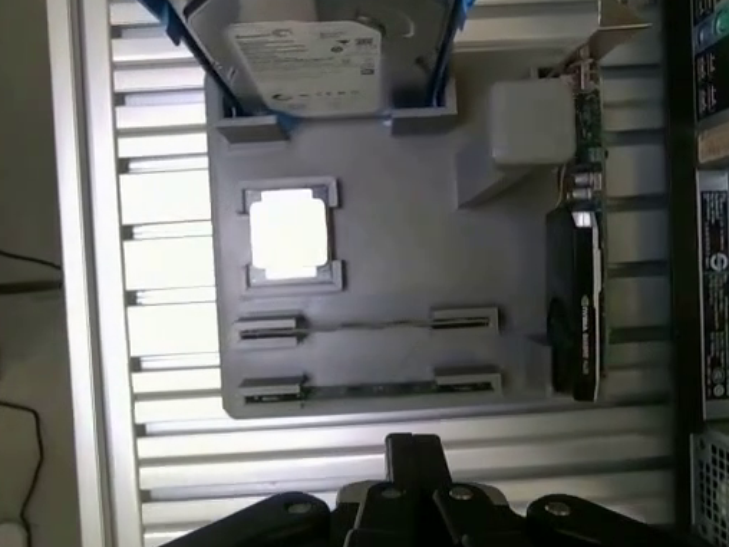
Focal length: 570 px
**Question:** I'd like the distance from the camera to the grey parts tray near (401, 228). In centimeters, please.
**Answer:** 32.8

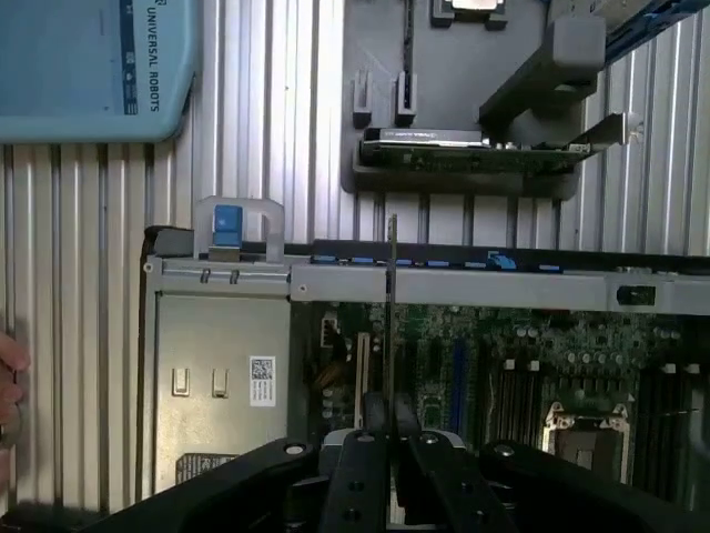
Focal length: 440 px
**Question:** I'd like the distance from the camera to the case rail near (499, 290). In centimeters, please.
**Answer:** 21.5

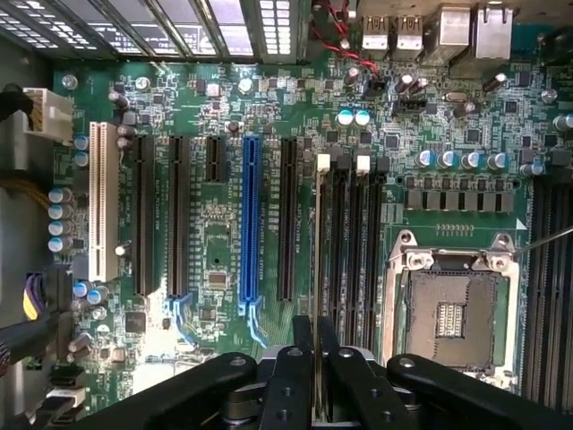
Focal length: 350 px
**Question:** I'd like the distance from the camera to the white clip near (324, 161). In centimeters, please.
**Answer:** 18.2

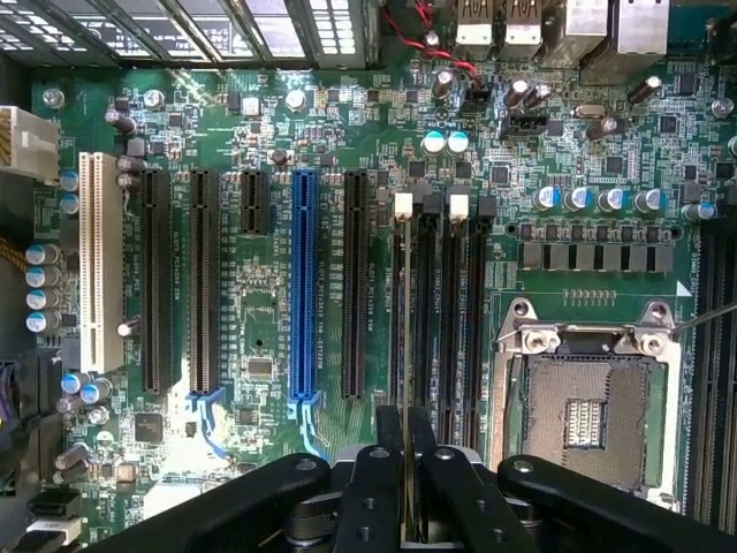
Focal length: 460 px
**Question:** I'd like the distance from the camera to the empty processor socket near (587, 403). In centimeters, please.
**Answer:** 18.5

